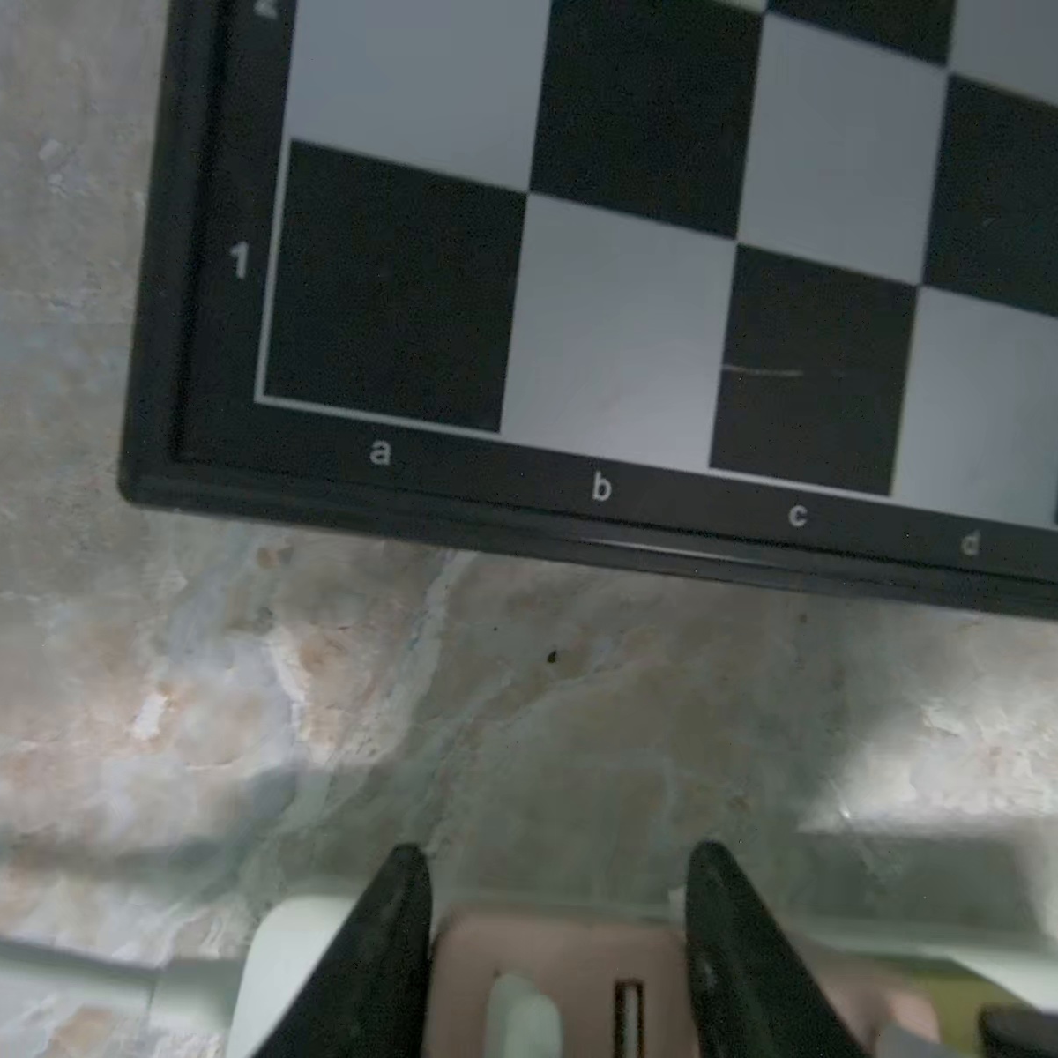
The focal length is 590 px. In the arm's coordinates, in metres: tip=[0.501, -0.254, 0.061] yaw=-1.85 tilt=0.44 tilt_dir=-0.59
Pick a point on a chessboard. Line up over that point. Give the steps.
Chessboard: pixel (925, 299)
Where the gripper would land: (523, 749)
Offset right in the picture ≈ 0.071 m
Offset up in the picture ≈ 0.091 m
Picture right, in the arm's axes = (cos(yaw), sin(yaw)) = (cos(-1.85), sin(-1.85)) = (-0.276, -0.961)
Picture up, in the arm's axes = (-sin(yaw), cos(yaw)) = (0.961, -0.276)
Move = offset right · picture right + offset up · picture up = 0.071 · (-0.276, -0.961) + 0.091 · (0.961, -0.276) = (0.068, -0.093) m
Goal = tip + move = (0.501, -0.254) + (0.068, -0.093) = (0.569, -0.347) m
Distance to move = √(0.068² + (-0.093)²) = 0.115 m
Lined up already (within 0.02 m)? 0.115 ≥ 0.02, so no
